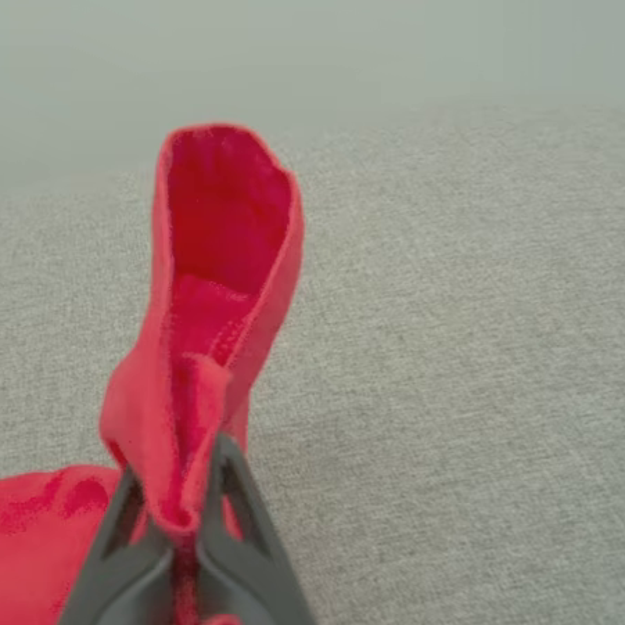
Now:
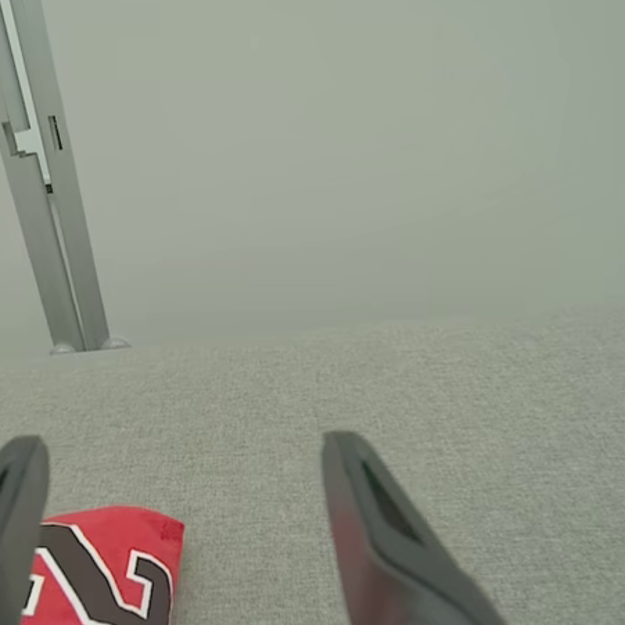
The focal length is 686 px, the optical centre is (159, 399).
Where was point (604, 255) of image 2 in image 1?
[411, 52]
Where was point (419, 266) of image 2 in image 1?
[210, 84]
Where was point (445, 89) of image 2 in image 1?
out of view
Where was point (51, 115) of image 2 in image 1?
out of view
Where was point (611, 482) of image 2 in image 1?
[324, 360]
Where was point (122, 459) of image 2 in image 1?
out of view
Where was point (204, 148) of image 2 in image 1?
out of view
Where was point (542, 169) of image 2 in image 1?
out of view
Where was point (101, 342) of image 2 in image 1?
out of view
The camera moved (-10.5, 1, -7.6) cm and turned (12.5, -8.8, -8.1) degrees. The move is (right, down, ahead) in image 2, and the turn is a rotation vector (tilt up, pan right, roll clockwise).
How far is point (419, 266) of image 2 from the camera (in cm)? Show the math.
Match in image 1: (210, 84)
Lens distortion: small
Corrected for the turn = (210, 84) rotated by (-12.5, 8.8, 8.1) degrees = (343, 262)
Disparity in x = 343 - 419 = -76 px
Pixels from centre = 343 - 159 = 184 px
Depth = (focal length · move right - pixels from centre · move ahead) / disparity = (686 · (-10.5) - 184 · (-7.6)) / (-76) = (-7203 - (-1398.4)) / (-76) = -5804.6 / (-76) = 76.4 cm
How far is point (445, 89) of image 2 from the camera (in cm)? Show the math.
Match in image 1: out of view, so can't triangulate
Estimated depth ≈ 67.6 cm
